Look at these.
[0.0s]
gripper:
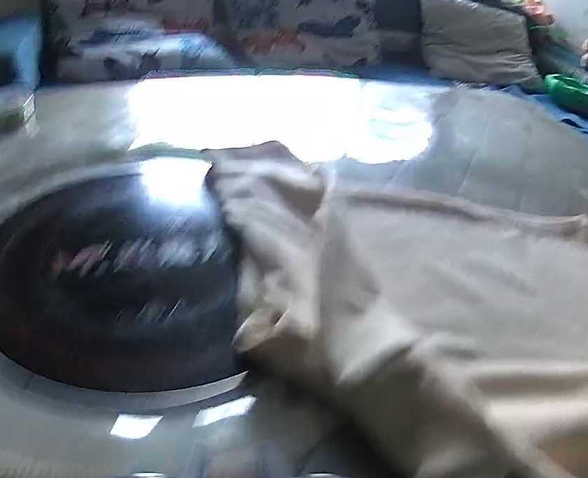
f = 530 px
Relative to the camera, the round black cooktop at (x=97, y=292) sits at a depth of 27.9 centimeters.
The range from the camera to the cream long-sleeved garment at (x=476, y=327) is 28.5 centimeters.
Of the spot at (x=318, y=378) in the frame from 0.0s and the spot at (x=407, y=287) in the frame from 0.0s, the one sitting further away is the spot at (x=407, y=287) in the frame from 0.0s.
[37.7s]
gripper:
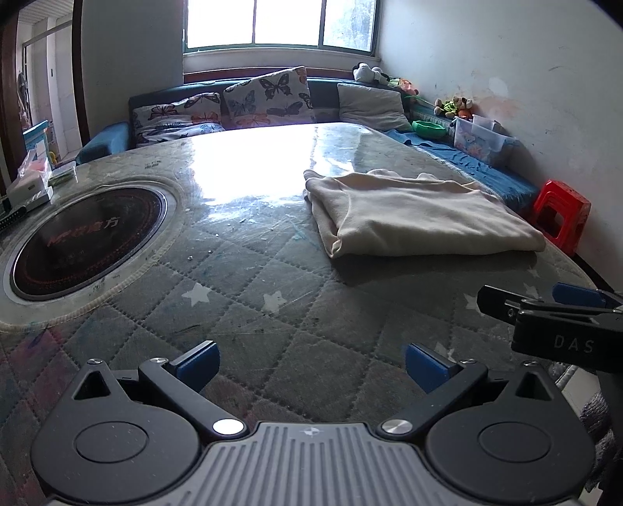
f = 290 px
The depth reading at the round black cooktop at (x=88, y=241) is 27.1 centimeters.
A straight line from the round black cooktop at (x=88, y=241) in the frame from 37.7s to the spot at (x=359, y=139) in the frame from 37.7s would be 55.9 centimeters long.
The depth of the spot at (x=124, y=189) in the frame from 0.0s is 37.6 centimeters.
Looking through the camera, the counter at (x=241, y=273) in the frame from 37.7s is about 23.9 centimeters away.
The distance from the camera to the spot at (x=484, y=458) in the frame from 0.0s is 17.6 centimeters.
